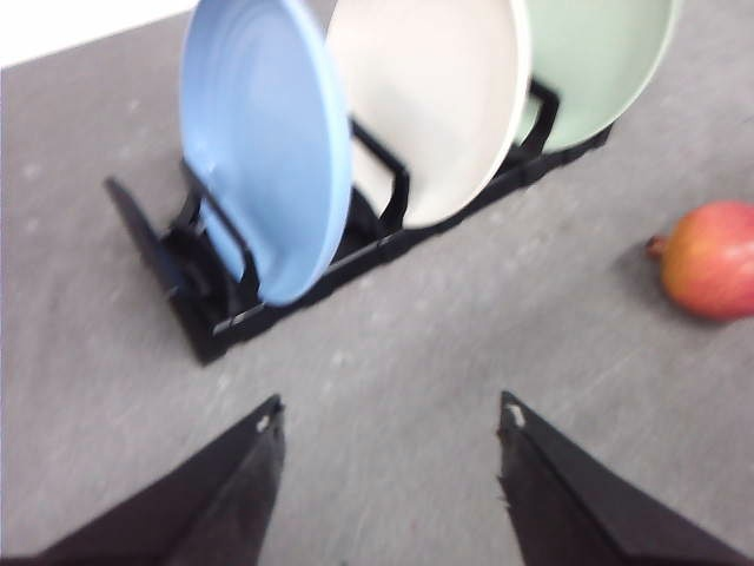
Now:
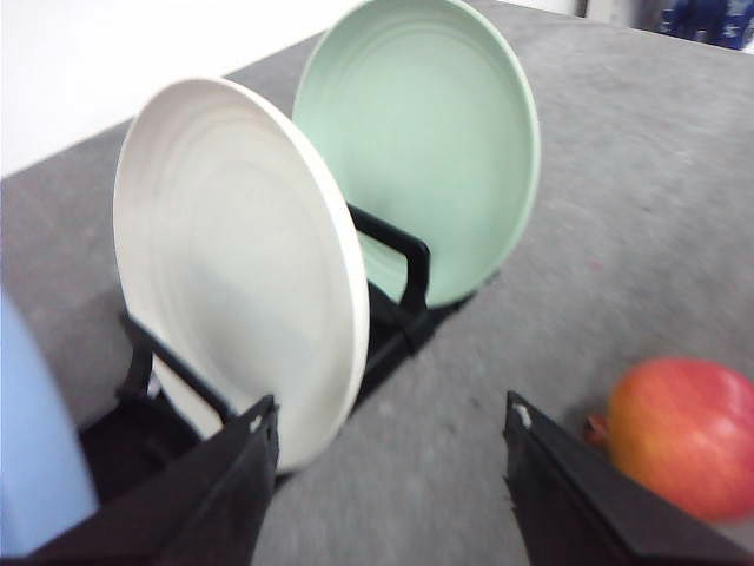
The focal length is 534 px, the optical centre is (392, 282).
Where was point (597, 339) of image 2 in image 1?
[677, 202]
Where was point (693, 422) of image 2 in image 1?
[736, 236]
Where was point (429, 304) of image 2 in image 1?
[547, 147]
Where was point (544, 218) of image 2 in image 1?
[656, 109]
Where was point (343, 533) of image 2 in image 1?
[455, 281]
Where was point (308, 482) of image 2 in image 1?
[433, 249]
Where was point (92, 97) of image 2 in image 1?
out of view
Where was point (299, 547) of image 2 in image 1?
[424, 282]
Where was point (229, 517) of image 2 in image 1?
on the gripper
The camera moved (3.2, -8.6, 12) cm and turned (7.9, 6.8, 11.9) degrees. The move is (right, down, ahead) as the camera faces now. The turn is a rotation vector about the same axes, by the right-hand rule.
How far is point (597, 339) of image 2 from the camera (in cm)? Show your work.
Same point in image 1: (677, 202)
Lens distortion: small
With the camera's turn undone = (677, 202) rotated by (-7.9, -6.8, -11.9) degrees = (583, 231)
Disparity in y = 231 − 339 = -108 px
Pixels from centre = 231 − 282 = -51 px
Depth = (focal length × move down − pixels from centre × move ahead) / disparity = (534 × (-8.6) − (-51) × 12) / (-108) = (-4592.4 − (-612)) / (-108) = -3980.4 / (-108) = 36.9 cm
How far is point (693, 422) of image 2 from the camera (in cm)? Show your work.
Same point in image 1: (736, 236)
Lens distortion: small
With the camera's turn undone = (736, 236) rotated by (-7.9, -6.8, -11.9) degrees = (642, 251)
Disparity in y = 251 − 422 = -171 px
Pixels from centre = 251 − 282 = -31 px
Depth = (focal length × move down − pixels from centre × move ahead) / disparity = (534 × (-8.6) − (-31) × 12) / (-171) = (-4592.4 − (-372)) / (-171) = -4220.4 / (-171) = 24.7 cm
